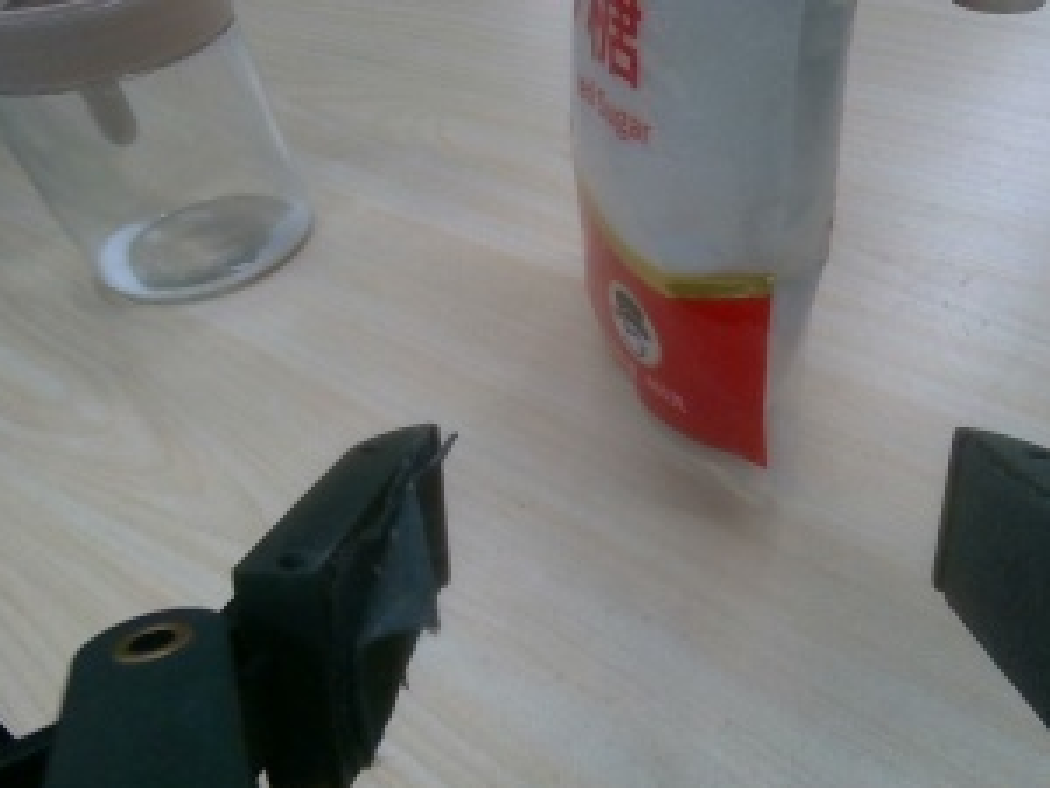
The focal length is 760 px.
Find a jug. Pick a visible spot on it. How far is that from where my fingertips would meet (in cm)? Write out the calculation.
Where the fingertips would meet: at (681, 464), depth ≈ 11.2 cm
Jug: at (145, 145), depth ≈ 22.8 cm
Ahead = object depth − fingertip depth = 22.8 − 11.2 = 11.6 cm
Right of the fingertips ≈ -15.3 cm
Down from the fingertips ≈ -9.0 cm
Straight-line distance = √(ahead² + right² + down²) = √(11.6² + (-15.3)² + (-9.0)²) = 21.2 cm
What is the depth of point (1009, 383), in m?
0.213
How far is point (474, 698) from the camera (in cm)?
16.1
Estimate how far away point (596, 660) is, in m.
0.165
